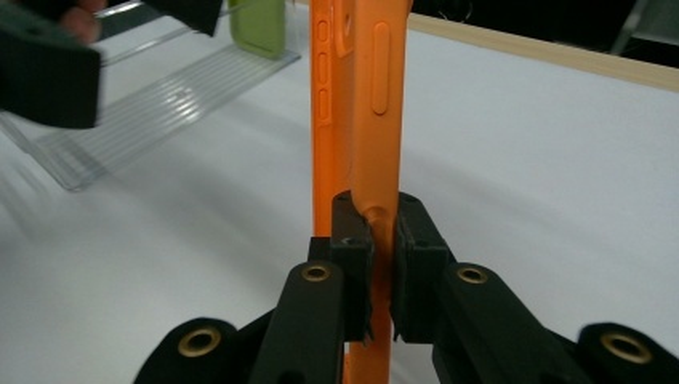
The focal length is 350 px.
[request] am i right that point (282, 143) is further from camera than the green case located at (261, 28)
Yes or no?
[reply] No.
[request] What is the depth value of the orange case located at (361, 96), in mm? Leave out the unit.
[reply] 76
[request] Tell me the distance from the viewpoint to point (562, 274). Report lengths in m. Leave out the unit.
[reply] 0.187
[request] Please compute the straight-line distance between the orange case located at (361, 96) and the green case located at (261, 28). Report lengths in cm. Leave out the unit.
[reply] 32.4
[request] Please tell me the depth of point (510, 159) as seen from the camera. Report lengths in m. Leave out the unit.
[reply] 0.249
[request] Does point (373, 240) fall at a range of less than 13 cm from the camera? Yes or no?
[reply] Yes.
